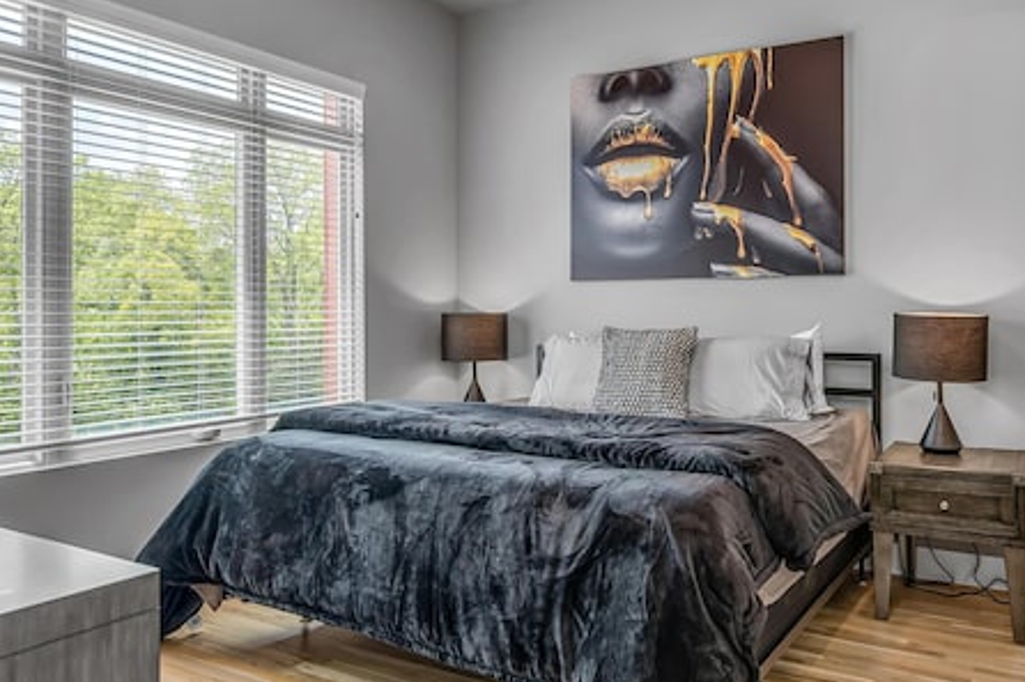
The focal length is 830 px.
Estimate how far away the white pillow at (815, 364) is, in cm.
352.0
